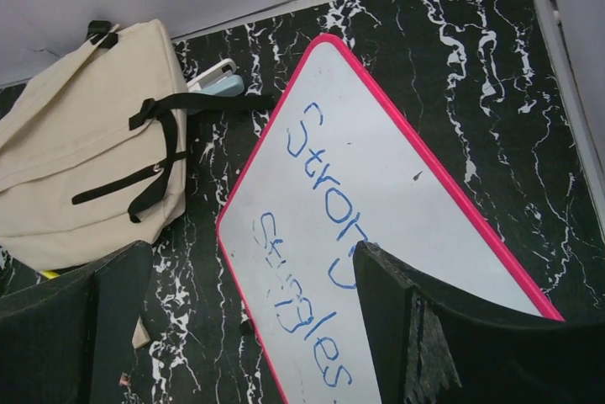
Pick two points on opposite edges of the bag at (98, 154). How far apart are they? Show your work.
True span: about 38.3 cm
Edges: (13, 255), (177, 63)
Span in the image = sqrt((177 - 13)^2 + (255 - 63)^2) = 253 px
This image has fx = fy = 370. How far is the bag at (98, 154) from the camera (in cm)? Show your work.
Depth = focal length * true span / span in the image = 370 * 38.3 / 253 = 56.0 cm
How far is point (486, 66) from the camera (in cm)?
46.0
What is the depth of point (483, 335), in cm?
6.1
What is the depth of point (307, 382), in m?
0.356
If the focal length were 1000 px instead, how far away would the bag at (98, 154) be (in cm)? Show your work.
Depth = focal length * true span / span in the image = 1000 * 38.3 / 253 = 151.4 cm
